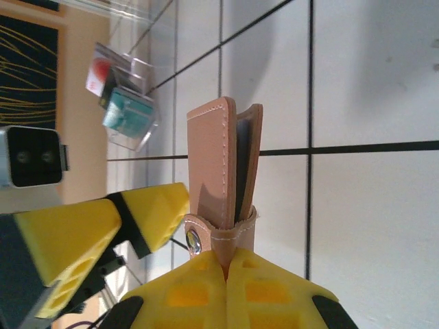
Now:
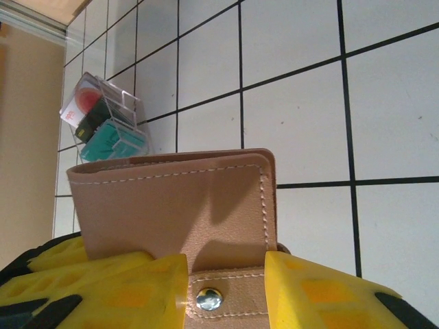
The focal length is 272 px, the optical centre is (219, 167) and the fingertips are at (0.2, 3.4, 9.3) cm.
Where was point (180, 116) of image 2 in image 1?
[178, 79]
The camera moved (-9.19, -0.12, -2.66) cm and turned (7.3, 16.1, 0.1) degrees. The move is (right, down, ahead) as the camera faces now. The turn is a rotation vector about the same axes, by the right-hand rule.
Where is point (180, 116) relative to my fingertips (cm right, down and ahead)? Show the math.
In image 1: (178, 79)
Lens distortion: small
With the camera's turn undone = (178, 79) rotated by (-7.3, -16.1, -0.1) degrees = (97, 110)
Parallax in x = 97 − 180 = -83 px
Pixels from centre = 97 − 219 = -122 px
Depth = (focal length × move right − pixels from centre × move ahead) / parallax = (272 × (-9.19) − (-122) × (-2.66)) / (-83) = (-2499.68 − 324.52) / (-83) = -2824.2 / (-83) = 34.0 cm
Right of the camera = (x − centre x) × depth / focal length = (180 − 219) × 34.0 / 272 = -4.9 cm
Down from the camera = (y − centre y) × depth / focal length = (116 − 167) × 34.0 / 272 = -6.4 cm
From the fingertips = (right, down, depth) − fingertips = (-4.9, -6.4, 34.0) − (0.2, 3.4, 9.3) = (-5.1, -9.8, 24.7) cm
Would the fingertips close on that exact spot? no
